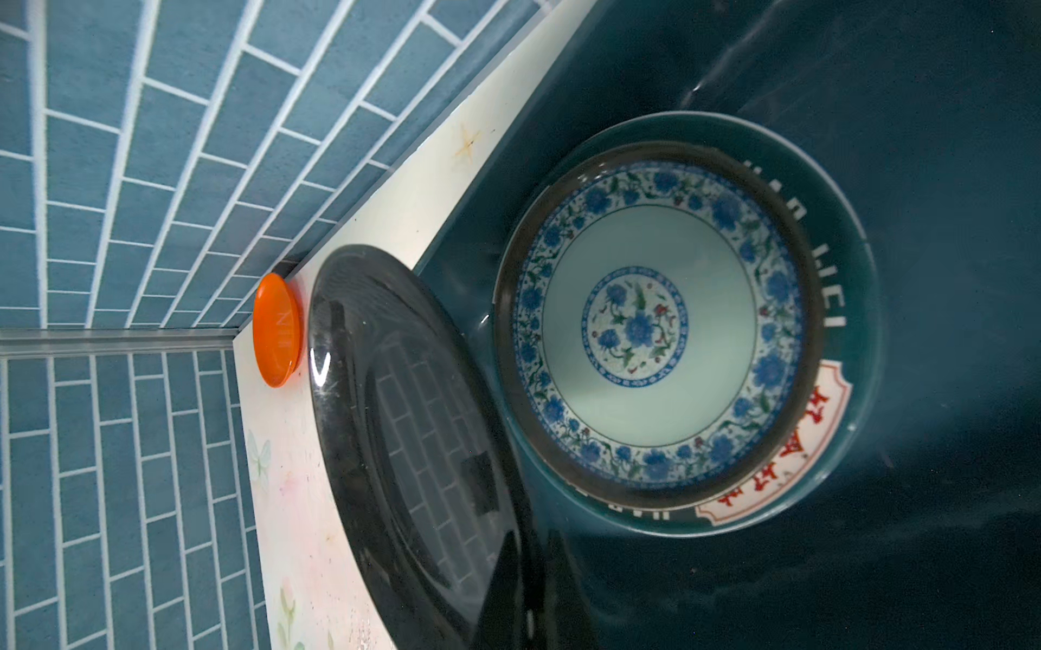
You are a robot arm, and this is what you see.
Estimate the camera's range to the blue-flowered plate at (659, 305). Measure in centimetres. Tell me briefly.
The depth of the blue-flowered plate at (659, 305) is 16.9 cm.

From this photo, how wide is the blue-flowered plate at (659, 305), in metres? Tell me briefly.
The blue-flowered plate at (659, 305) has a width of 0.152 m.

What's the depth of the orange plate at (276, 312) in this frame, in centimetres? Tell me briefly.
The depth of the orange plate at (276, 312) is 52.8 cm.

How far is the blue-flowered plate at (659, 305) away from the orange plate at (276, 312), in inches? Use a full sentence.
The 3D distance between the blue-flowered plate at (659, 305) and the orange plate at (276, 312) comes to 21.9 in.

